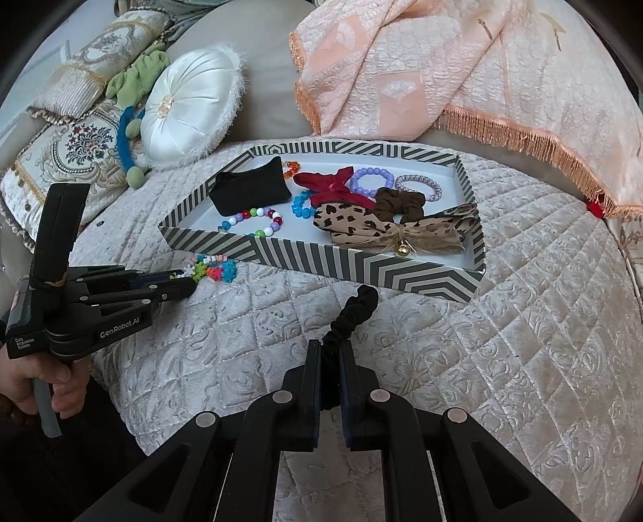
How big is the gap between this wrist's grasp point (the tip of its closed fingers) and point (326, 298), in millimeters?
64

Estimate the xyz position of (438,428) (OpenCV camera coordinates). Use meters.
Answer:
(0.037, 0.046, 0.064)

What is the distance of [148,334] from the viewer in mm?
184

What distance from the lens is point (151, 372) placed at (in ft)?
0.525

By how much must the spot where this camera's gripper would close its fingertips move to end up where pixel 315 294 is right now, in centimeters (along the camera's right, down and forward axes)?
(-0.8, -2.9, 6.2)

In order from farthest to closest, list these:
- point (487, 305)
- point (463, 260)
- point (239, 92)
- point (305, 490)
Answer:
point (239, 92) → point (463, 260) → point (487, 305) → point (305, 490)

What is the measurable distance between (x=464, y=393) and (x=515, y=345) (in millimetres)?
59

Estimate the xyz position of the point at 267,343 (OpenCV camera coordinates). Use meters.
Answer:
(-0.039, 0.041, 0.166)

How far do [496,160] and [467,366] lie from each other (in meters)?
0.417

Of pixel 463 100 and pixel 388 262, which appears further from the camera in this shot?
pixel 463 100

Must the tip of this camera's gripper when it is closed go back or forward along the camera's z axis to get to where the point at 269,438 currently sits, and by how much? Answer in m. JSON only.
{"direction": "back", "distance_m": 0.071}

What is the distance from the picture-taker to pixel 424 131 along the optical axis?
365mm

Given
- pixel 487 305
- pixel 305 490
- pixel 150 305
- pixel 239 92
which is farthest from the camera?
pixel 239 92

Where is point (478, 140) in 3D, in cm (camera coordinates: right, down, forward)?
(27.7, -25.9, 32.2)

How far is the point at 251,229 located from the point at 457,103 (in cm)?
40.0

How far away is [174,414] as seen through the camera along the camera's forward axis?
0.137 meters

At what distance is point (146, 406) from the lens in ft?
0.465

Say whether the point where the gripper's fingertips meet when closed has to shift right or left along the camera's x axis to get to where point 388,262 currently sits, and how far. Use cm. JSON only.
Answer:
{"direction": "right", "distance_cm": 4.2}

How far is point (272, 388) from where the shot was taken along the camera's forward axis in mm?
143

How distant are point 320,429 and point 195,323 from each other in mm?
131

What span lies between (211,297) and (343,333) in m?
0.132

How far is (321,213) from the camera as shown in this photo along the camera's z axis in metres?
0.186

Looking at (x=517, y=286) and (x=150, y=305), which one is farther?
(x=517, y=286)

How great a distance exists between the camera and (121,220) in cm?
37.8

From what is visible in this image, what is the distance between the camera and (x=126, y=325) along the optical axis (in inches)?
4.71

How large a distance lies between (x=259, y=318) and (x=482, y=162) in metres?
0.433

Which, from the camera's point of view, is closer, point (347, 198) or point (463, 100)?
point (347, 198)
